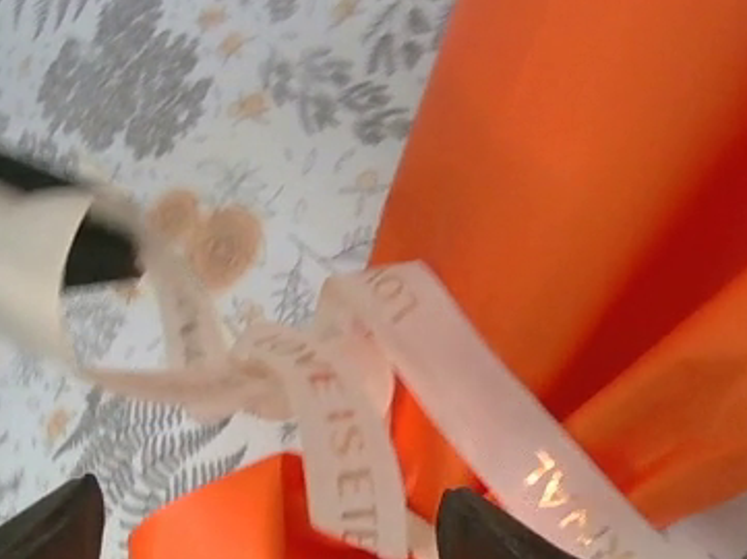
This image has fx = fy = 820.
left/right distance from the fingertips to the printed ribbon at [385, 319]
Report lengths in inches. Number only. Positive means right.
1.3
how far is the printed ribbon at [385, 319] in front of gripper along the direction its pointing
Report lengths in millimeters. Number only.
91
